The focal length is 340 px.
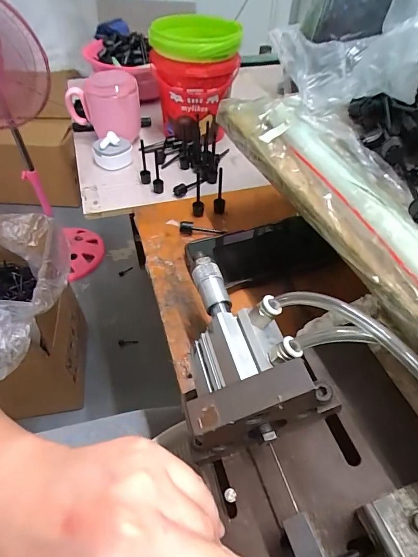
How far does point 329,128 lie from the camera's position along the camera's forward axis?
0.29m

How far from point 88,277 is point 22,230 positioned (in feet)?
1.54

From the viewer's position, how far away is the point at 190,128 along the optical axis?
0.53 metres

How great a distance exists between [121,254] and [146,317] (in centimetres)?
33.2

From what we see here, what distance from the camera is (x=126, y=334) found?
113.8 centimetres

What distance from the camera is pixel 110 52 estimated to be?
2.091ft

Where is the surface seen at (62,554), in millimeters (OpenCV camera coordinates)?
(-56, 105, 130)

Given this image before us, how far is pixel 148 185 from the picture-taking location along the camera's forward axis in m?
0.49

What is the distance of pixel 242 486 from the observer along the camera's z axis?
0.22m

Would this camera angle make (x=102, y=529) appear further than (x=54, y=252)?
No

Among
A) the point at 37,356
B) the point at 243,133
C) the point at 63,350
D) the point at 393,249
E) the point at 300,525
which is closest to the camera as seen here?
the point at 300,525

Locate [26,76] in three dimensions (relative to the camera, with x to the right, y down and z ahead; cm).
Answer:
(-48.6, -54.0, 90.8)

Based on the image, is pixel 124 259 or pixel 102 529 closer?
pixel 102 529

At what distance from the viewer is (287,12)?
1511 mm

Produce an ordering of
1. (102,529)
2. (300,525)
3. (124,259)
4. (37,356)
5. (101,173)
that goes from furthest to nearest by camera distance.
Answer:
1. (124,259)
2. (37,356)
3. (101,173)
4. (300,525)
5. (102,529)

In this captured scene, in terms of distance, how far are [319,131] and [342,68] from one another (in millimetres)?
67

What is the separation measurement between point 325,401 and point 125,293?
109.8 centimetres

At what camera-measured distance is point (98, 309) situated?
1202 mm

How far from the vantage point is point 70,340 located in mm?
910

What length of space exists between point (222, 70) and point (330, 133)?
0.852ft

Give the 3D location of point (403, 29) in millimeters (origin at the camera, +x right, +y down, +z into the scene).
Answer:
(129, -165, 226)

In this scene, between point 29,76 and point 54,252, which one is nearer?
point 54,252

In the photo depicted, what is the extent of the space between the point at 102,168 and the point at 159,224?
0.17 metres
